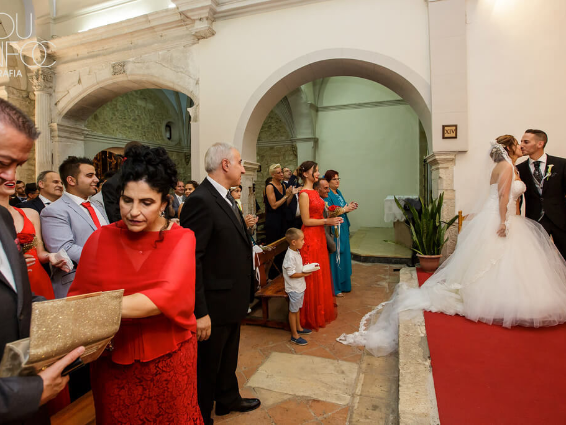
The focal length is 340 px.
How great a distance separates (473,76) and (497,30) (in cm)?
66

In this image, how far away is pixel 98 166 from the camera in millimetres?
9460

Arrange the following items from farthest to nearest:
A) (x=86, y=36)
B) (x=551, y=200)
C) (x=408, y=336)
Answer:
(x=86, y=36) → (x=551, y=200) → (x=408, y=336)

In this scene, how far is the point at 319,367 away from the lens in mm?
2929

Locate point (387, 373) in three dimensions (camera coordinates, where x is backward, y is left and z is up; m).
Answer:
(-2.84, -0.87, -1.34)

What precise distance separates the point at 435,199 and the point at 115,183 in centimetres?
453

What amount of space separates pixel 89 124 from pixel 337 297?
305 inches

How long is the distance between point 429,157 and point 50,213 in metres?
4.87

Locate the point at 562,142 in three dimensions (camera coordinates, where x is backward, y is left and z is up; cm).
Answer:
(-462, -371, 92)

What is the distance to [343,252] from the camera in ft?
16.3

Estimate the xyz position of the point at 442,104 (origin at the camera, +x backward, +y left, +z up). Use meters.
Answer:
(-4.94, -2.30, 1.56)

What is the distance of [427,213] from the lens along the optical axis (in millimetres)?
4971

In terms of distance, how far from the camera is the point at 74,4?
6896 mm

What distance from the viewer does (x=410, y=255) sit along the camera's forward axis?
6.82 meters

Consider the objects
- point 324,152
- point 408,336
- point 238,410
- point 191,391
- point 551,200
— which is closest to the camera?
point 191,391

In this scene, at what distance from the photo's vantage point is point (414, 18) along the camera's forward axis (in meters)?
5.04

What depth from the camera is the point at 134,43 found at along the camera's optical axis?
6391 millimetres

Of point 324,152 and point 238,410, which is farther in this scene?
point 324,152

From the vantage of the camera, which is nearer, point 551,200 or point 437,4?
point 551,200

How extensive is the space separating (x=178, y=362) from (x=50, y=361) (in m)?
0.63

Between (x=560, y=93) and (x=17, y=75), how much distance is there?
391 inches

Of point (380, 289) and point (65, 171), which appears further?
point (380, 289)

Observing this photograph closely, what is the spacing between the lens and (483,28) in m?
4.84
